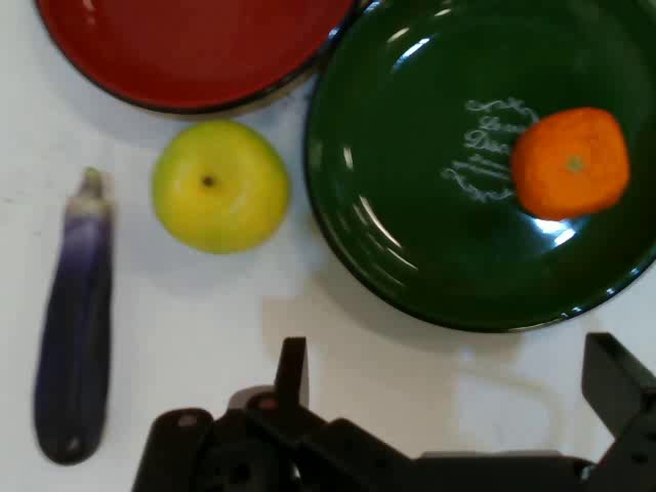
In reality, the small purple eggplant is 0.045 meters wide.
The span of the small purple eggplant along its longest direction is 0.209 meters.
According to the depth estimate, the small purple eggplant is 0.436 meters from the camera.
